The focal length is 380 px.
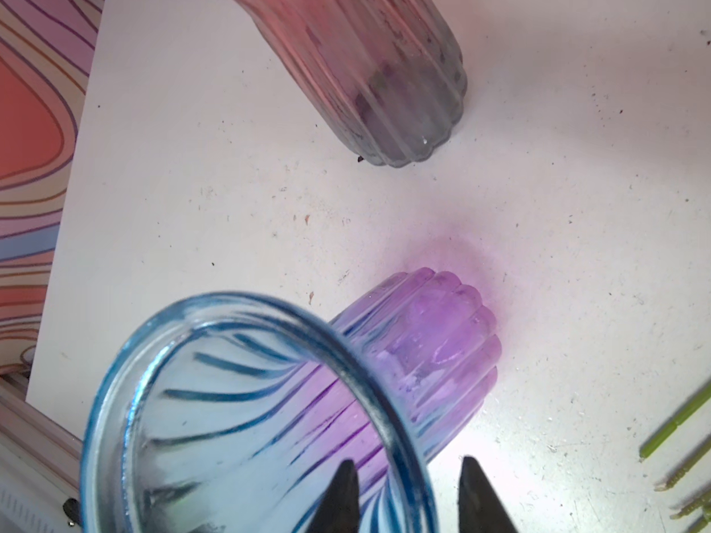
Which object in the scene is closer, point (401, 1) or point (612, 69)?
point (401, 1)

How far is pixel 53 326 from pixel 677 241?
0.607 meters

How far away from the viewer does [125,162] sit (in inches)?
16.96

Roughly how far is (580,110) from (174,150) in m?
0.368

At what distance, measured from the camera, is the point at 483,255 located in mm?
278

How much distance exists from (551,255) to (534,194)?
0.043 meters

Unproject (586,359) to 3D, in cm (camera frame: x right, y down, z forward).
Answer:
(16.1, 6.1, 24.9)

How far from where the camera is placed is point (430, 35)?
0.205m

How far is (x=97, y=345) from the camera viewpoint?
0.449 m

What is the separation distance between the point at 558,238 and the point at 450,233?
0.077 m

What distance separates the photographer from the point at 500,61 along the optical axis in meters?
0.272

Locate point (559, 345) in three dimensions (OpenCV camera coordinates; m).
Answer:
(0.145, 0.053, 0.256)

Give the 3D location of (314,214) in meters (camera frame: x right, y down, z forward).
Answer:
(-0.034, -0.042, 0.338)

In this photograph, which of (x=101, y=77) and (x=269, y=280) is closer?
(x=269, y=280)

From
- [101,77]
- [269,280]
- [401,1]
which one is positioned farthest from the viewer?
[101,77]

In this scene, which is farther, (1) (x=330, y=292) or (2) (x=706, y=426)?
(1) (x=330, y=292)

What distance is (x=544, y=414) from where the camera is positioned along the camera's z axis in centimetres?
26.1

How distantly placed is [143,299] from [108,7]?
296 mm

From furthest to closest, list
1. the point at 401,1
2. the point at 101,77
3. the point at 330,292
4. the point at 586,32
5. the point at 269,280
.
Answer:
the point at 101,77, the point at 269,280, the point at 330,292, the point at 586,32, the point at 401,1

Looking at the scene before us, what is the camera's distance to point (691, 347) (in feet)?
0.732

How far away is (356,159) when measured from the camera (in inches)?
12.64

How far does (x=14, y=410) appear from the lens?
50.5 centimetres
